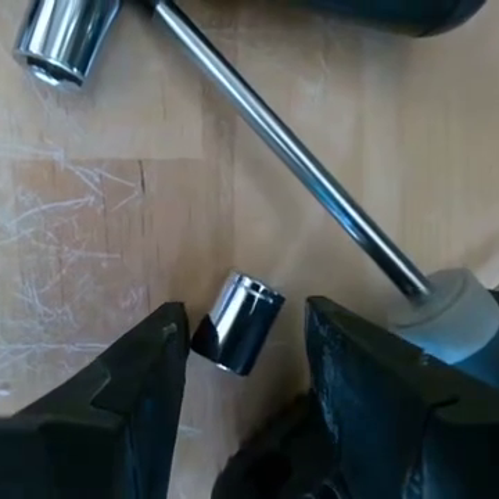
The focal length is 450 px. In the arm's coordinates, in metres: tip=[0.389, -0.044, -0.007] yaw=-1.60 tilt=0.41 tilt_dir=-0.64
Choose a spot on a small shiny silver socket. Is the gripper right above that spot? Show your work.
Small shiny silver socket: at (239, 322)
Where the gripper would land: (239, 325)
Error right in the image ≈ -0.001 m
Error up in the image ≈ 0.002 m
Image right, in the arm's axes = (cos(yaw), sin(yaw)) = (cos(-1.60), sin(-1.60)) = (-0.029, -1.000)
Image up, in the arm's axes = (-sin(yaw), cos(yaw)) = (1.000, -0.029)
Move = error right × image right + error up × image up = -0.001 × (-0.029, -1.000) + 0.002 × (1.000, -0.029) = (0.002, 0.001) m
Target = tip + move = (0.389, -0.044) + (0.002, 0.001) = (0.391, -0.043) m
Distance to move = √(0.002² + 0.001²) = 0.002 m
Lined up (within 0.02 m)? 0.002 < 0.02, so yes
